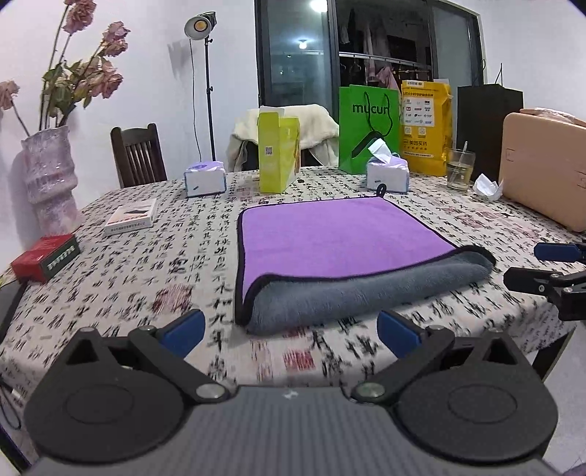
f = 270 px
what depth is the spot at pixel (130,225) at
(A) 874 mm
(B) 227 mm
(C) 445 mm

(C)

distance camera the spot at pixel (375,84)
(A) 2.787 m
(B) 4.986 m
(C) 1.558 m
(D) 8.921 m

(A)

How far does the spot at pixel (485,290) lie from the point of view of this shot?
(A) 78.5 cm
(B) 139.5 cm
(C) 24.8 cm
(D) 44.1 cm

(C)

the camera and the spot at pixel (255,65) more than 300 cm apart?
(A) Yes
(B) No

(B)

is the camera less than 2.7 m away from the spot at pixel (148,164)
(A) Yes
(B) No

(A)

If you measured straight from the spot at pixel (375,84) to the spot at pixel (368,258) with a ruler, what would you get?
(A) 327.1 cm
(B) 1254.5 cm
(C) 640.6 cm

(A)

